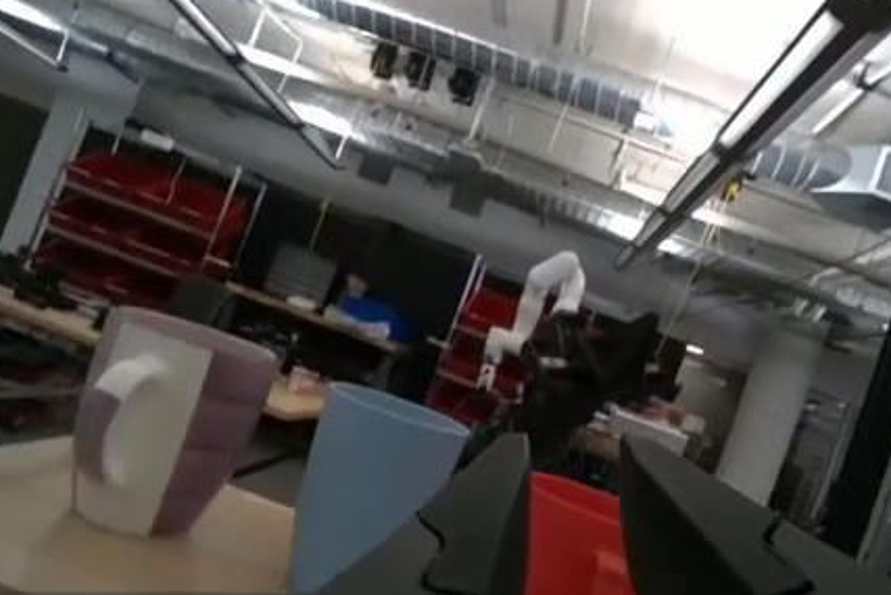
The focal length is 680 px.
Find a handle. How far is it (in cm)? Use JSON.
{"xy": [136, 370], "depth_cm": 30.4}
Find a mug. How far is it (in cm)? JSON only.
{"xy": [178, 383], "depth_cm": 32.0}
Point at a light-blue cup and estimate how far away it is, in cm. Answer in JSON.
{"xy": [387, 445], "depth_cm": 32.7}
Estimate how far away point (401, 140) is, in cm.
477.2
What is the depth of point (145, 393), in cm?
31.1
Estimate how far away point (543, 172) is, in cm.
479.0
